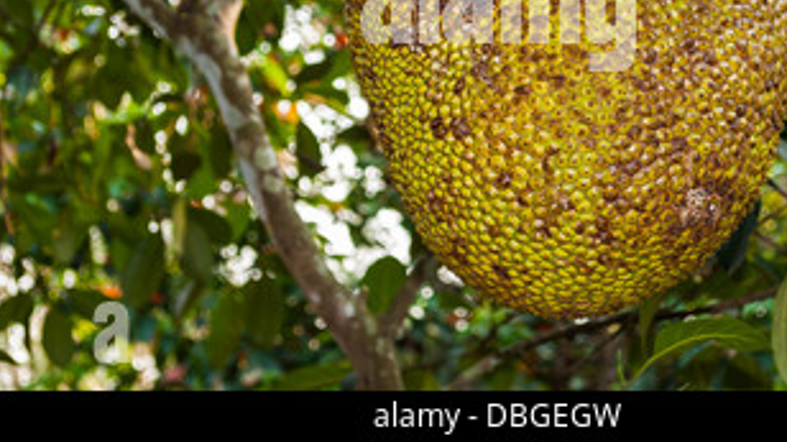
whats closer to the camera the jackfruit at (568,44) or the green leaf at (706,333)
jackfruit

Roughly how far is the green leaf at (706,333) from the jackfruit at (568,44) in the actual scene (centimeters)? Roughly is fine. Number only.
35

